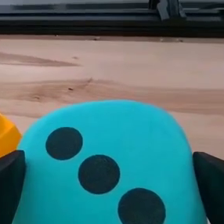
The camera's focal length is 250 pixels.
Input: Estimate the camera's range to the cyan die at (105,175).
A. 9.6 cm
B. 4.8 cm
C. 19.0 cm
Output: A
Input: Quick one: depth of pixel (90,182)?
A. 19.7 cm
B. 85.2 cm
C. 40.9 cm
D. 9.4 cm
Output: D
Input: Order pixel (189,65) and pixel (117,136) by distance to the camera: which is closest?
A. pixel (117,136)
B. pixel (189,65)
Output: A
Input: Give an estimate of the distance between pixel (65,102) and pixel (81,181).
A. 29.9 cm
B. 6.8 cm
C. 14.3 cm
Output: C
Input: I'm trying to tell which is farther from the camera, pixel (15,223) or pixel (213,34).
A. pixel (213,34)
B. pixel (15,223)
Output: A
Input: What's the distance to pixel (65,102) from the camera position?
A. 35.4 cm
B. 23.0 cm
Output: B
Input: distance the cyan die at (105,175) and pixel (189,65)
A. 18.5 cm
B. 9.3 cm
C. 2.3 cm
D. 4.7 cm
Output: A
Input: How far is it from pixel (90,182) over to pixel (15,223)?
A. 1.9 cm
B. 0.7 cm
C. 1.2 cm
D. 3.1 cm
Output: D
